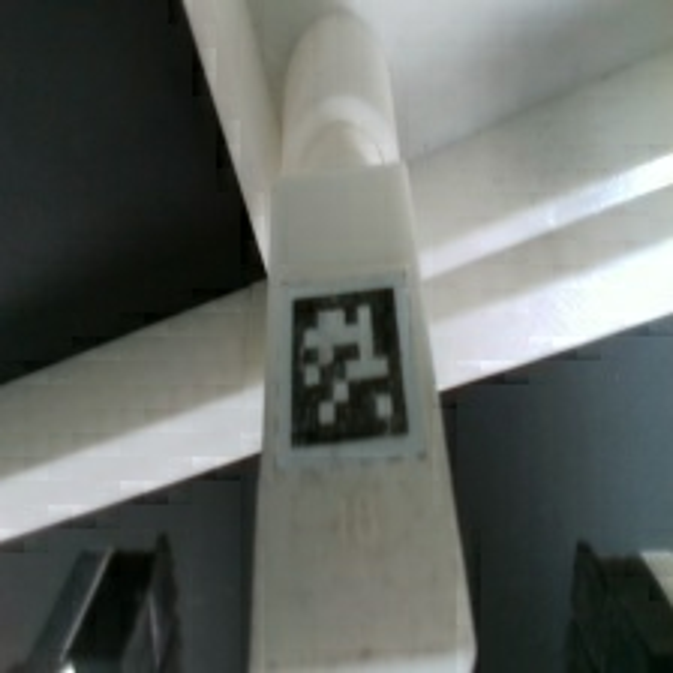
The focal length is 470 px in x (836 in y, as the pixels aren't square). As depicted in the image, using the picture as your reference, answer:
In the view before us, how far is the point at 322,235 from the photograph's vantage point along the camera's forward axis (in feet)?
0.326

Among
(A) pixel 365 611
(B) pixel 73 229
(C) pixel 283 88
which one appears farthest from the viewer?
(B) pixel 73 229

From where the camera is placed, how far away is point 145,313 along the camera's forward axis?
18.5 centimetres

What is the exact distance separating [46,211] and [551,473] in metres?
0.232

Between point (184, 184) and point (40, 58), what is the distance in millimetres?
45

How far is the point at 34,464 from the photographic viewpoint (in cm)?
17.7

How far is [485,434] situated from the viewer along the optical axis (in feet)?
0.744

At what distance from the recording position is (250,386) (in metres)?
0.165

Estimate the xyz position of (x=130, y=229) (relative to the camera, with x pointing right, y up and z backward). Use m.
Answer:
(-0.075, 0.020, -0.169)

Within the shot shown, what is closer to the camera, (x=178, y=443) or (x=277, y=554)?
(x=277, y=554)

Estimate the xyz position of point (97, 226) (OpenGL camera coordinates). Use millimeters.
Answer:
(-86, 21, -168)

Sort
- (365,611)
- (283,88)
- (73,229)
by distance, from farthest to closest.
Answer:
1. (73,229)
2. (283,88)
3. (365,611)

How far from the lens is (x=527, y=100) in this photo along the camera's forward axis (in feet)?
0.491

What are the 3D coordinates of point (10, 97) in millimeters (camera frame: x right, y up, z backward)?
(-102, 40, -146)

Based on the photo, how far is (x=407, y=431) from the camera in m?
0.080

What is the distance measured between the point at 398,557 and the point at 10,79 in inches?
5.68

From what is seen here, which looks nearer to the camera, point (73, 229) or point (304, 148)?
point (304, 148)

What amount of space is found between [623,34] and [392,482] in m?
0.118

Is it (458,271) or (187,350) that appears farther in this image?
(187,350)

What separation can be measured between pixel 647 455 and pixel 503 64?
163mm

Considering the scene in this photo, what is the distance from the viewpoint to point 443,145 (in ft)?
0.506

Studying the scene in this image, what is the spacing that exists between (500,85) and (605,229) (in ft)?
0.132

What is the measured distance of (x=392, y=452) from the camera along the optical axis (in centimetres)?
7.8
